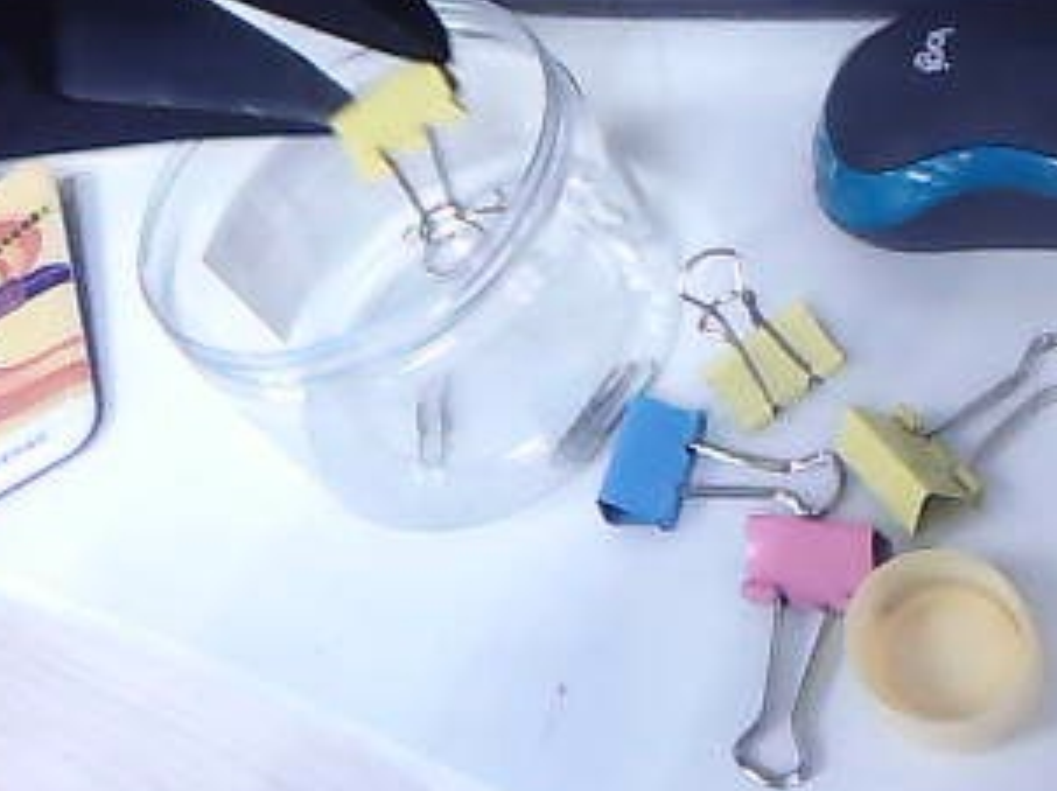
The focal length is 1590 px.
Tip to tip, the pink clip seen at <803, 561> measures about 2.4 centimeters.
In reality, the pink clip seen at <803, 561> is 1.5 centimeters wide.
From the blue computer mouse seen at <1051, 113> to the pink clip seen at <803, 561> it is 9.7 centimeters.
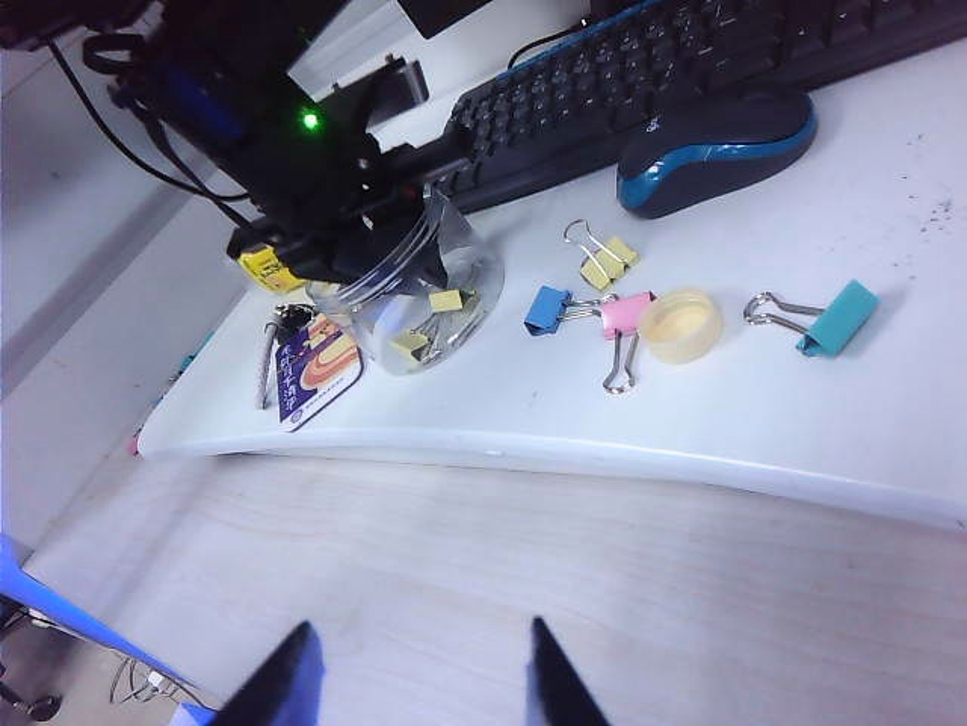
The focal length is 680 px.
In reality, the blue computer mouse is 4.7 centimeters wide.
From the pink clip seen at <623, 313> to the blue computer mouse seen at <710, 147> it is 8.8 centimeters.
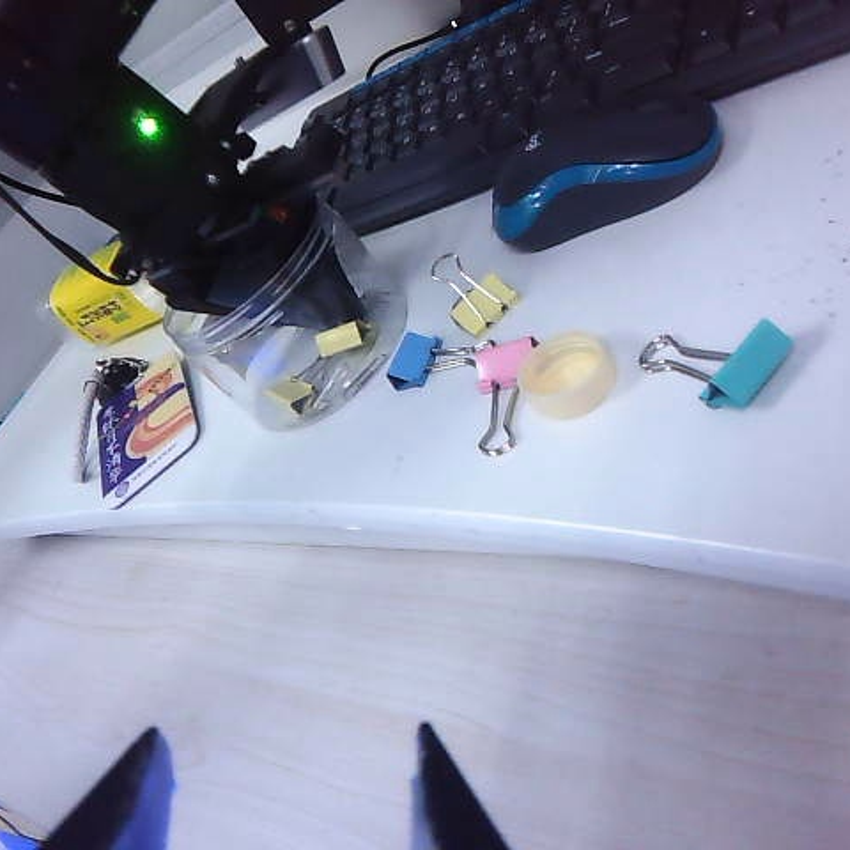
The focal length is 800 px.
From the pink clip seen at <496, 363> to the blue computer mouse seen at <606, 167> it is 9.0 centimeters.
